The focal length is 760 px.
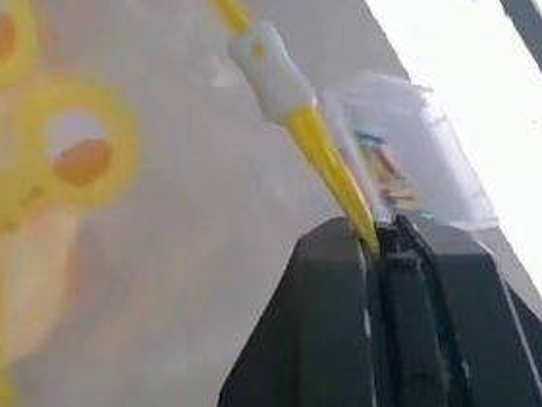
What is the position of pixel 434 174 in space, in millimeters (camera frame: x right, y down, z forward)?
(117, -21, 538)

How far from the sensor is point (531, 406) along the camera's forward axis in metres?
0.062

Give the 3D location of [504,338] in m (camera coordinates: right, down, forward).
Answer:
(0.021, 0.012, 0.067)

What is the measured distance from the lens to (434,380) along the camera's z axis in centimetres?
6.7

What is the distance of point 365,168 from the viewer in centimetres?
45.6

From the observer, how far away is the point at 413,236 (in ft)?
0.275

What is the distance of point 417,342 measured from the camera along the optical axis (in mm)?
70

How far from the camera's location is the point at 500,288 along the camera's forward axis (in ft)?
0.239

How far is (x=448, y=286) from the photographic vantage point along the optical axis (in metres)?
0.073

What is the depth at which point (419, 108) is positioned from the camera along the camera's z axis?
22.40 inches

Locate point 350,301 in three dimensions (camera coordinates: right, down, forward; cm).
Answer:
(0.7, 0.9, 7.1)

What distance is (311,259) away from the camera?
0.078m
